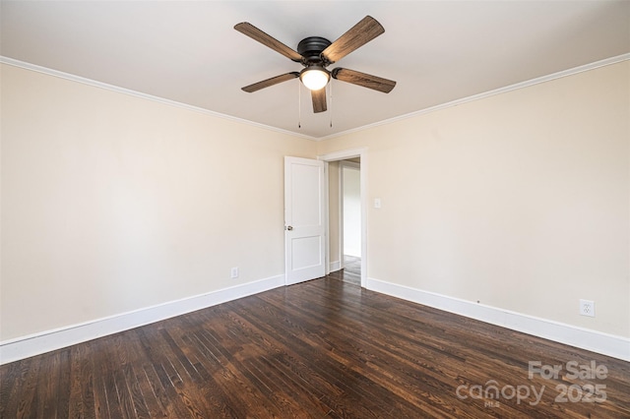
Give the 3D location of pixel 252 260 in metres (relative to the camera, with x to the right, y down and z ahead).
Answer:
(-0.93, 0.76, 3.69)

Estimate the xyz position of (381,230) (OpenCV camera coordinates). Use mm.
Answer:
(1000, 319, 3725)

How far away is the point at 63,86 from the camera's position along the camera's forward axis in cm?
231

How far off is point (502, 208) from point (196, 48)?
328 cm

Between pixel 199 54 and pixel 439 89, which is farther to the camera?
pixel 439 89

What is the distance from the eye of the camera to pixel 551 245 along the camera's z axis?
2391 millimetres

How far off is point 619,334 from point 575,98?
2.09 meters

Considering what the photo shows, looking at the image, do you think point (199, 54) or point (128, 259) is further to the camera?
point (128, 259)

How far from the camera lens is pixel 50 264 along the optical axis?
2254 mm

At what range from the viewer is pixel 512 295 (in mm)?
2609

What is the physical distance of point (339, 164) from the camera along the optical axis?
16.0 feet

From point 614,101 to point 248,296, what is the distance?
436 cm

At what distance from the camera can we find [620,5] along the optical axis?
1525mm

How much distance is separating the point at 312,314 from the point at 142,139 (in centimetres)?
279

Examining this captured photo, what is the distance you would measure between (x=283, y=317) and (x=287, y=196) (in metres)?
1.86

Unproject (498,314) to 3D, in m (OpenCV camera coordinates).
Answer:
(1.99, 1.13, 2.68)

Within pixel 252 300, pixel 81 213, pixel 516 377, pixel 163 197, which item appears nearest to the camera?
pixel 516 377

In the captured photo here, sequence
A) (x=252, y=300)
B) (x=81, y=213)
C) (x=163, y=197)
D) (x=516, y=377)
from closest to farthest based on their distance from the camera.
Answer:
(x=516, y=377) < (x=81, y=213) < (x=163, y=197) < (x=252, y=300)

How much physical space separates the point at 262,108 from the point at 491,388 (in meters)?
3.47

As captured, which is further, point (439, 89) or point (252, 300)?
point (252, 300)

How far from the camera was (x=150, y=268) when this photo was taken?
279 cm

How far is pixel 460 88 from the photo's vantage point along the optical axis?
2.61 meters

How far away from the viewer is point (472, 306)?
9.39 ft
